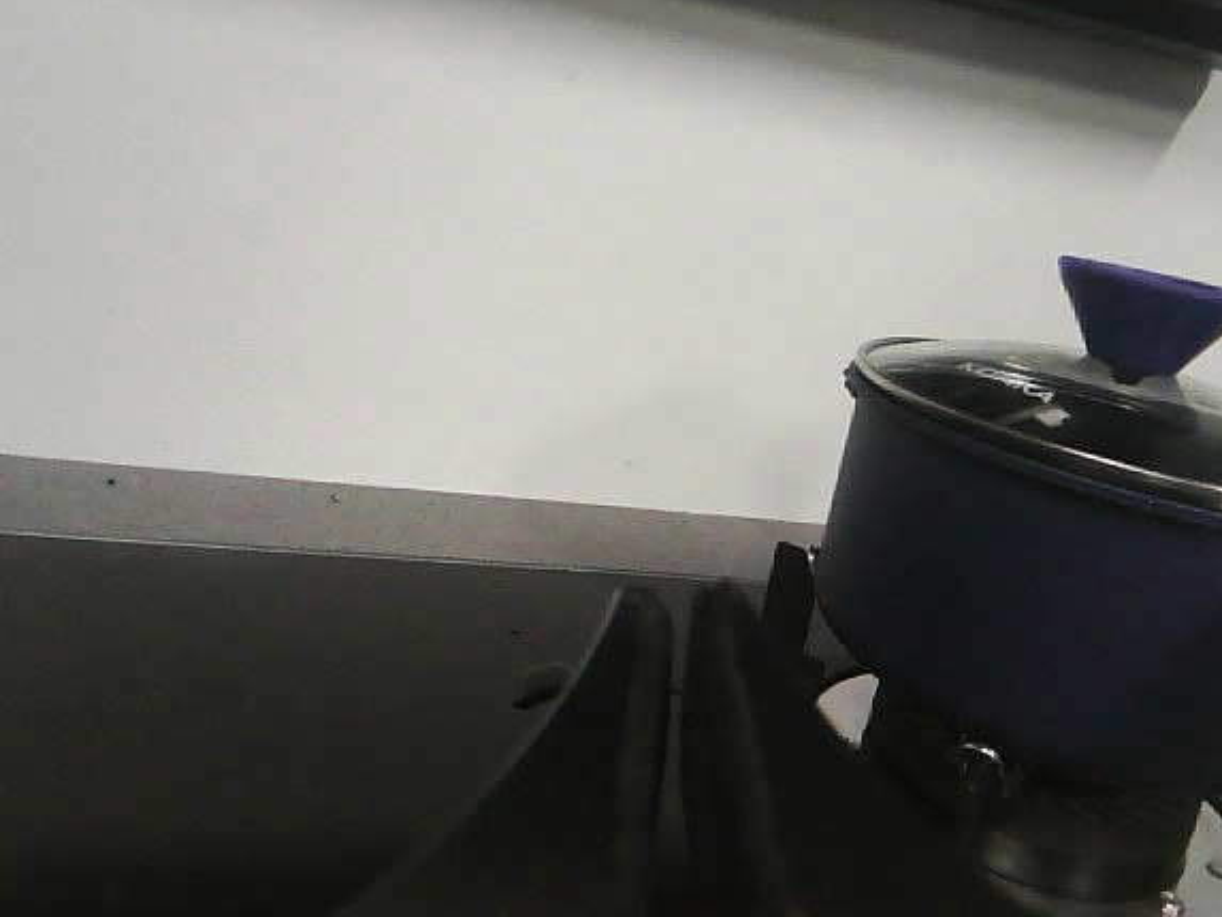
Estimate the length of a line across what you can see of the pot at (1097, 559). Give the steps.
Physical span ≈ 14.2 cm
Edges: (1066, 775), (1146, 272)
Span in pixels = sqrt((1146 - 1066)^2 + (775 - 272)^2) = 509 px
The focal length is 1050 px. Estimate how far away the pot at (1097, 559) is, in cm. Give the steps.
Depth = focal length * physical span / span in pixels = 1050 * 14.2 / 509 = 29.3 cm
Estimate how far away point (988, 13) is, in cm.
57.5
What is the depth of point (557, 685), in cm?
40.3
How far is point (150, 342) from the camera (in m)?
0.513
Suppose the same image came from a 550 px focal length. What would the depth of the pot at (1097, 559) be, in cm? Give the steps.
Depth = focal length * physical span / span in pixels = 550 * 14.2 / 509 = 15.3 cm
